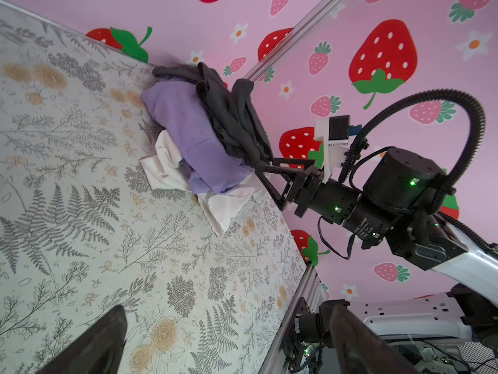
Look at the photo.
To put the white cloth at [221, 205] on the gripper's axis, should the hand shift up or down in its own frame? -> down
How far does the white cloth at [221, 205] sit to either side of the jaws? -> 1.6 centimeters left
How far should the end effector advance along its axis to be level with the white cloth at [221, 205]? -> 35.0 centimeters
